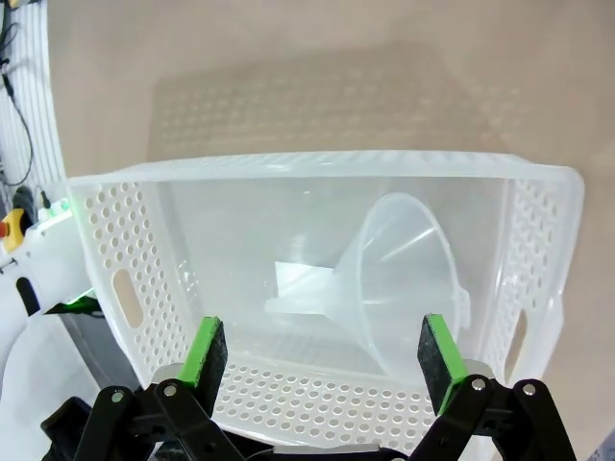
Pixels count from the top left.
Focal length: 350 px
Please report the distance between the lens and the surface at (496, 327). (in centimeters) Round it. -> Roughly 22 centimeters.
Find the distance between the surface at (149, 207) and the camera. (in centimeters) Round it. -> Roughly 27 centimeters.
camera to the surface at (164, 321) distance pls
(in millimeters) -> Roughly 287 millimeters.
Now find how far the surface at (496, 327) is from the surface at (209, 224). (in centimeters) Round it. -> Roughly 23 centimeters.
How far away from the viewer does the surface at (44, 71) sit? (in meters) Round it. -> Roughly 0.43 meters.
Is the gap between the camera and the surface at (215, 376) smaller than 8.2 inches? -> Yes.
